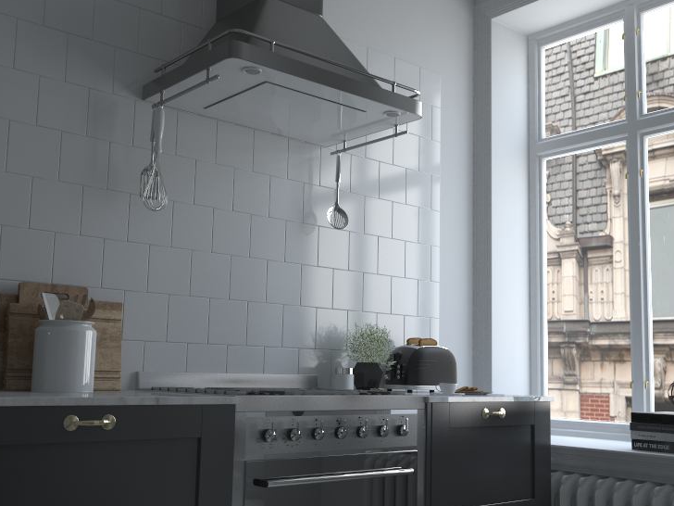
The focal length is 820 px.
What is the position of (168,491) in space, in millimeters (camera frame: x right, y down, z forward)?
(-443, 625, 2146)

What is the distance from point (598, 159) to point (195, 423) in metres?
2.54

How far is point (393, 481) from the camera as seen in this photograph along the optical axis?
266cm

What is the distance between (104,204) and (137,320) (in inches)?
16.0

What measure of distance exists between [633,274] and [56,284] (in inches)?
97.0

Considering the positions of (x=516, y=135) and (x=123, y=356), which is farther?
(x=516, y=135)

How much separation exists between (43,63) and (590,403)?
9.03 feet

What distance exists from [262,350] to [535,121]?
1983mm

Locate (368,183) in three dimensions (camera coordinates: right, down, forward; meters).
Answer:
(0.13, -0.30, 3.56)

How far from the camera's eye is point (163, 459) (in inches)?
84.5

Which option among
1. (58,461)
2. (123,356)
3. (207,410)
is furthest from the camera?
(123,356)

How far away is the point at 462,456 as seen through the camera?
2.90 m

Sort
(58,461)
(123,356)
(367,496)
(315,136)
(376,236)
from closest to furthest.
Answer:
(58,461), (367,496), (123,356), (315,136), (376,236)

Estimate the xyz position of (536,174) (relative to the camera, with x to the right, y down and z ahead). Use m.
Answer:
(1.01, -0.40, 4.16)

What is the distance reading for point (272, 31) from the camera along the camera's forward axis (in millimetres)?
2770

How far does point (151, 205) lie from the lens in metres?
2.87

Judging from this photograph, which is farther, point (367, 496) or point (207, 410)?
point (367, 496)

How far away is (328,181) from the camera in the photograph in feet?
11.2

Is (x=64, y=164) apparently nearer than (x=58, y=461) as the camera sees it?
No

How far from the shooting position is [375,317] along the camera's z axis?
11.5ft

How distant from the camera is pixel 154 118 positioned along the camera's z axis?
2792 millimetres

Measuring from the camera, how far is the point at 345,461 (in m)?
2.54

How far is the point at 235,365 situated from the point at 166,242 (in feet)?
1.72
